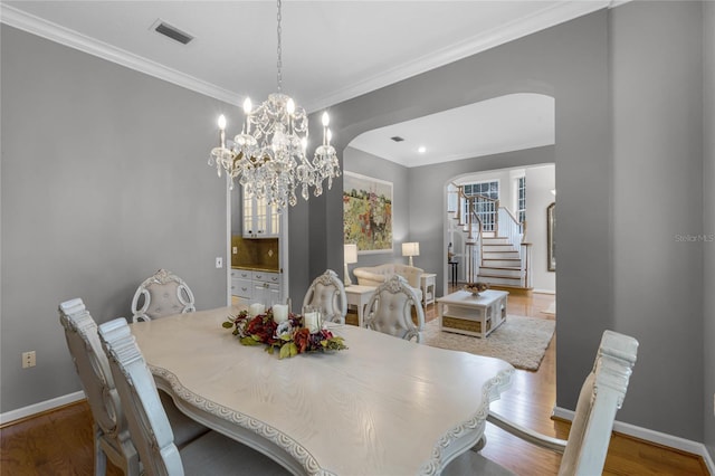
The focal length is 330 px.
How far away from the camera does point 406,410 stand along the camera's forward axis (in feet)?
3.57

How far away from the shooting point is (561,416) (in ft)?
7.80

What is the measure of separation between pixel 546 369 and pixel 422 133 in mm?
3661

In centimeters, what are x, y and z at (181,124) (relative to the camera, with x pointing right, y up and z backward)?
(-178, 115, -333)

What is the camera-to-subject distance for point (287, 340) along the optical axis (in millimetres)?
1643

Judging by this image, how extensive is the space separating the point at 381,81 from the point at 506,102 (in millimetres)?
1758

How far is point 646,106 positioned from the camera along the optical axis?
2.09 metres

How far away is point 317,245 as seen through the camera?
3.95 m

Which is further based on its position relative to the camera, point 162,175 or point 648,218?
point 162,175

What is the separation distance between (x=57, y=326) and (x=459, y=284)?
848cm

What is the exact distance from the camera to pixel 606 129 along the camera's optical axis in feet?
7.26

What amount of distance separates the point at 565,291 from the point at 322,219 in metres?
2.53

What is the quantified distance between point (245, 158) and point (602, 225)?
2423mm

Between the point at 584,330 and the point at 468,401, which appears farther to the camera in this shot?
the point at 584,330

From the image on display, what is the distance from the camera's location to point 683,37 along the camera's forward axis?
2.00 meters

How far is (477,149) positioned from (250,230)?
170 inches

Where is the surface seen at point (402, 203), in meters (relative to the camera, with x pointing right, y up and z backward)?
(0.97, 0.73, -7.07)

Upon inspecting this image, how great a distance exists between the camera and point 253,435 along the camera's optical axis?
1.04m

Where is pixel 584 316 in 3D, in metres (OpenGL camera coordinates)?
(1.59, -0.55, -2.30)

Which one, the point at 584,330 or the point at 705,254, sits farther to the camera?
the point at 584,330

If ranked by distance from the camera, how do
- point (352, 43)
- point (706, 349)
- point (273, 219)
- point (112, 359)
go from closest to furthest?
point (112, 359) → point (706, 349) → point (352, 43) → point (273, 219)

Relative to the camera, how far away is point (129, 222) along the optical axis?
2.98 m

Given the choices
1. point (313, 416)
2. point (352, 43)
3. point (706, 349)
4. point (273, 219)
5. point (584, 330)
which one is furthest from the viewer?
point (273, 219)
